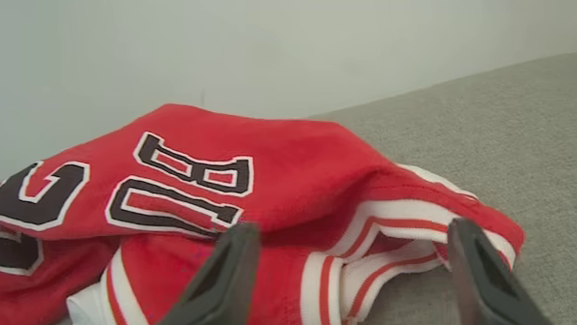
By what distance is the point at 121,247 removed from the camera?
0.219 metres

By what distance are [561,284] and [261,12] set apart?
448 millimetres

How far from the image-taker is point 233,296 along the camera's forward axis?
3.52 inches

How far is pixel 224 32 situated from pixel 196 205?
391 millimetres

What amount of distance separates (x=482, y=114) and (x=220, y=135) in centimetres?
20.7

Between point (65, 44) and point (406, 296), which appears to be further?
point (65, 44)

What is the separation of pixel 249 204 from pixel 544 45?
0.514 meters

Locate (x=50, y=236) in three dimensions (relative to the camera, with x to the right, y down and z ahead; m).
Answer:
(-0.101, 0.032, 0.220)

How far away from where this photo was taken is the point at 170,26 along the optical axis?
1.838 ft

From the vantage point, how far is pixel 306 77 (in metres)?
0.583

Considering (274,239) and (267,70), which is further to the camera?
(267,70)

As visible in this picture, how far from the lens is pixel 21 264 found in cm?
24.8

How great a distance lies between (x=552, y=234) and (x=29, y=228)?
0.242 meters

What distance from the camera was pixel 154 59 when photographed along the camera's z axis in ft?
1.888

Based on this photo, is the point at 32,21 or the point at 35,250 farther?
the point at 32,21

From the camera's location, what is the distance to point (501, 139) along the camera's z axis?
30.8cm

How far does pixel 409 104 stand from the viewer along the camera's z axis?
407 millimetres

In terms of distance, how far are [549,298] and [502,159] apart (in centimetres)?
11.7

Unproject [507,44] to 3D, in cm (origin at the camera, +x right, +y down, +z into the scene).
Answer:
(27.1, -14.8, 55.9)

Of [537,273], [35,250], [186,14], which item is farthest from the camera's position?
[186,14]

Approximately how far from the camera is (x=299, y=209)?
19.6cm

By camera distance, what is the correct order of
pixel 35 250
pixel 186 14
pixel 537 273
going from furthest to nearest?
pixel 186 14
pixel 35 250
pixel 537 273

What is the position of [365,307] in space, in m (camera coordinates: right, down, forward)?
(0.032, 0.060, 0.192)
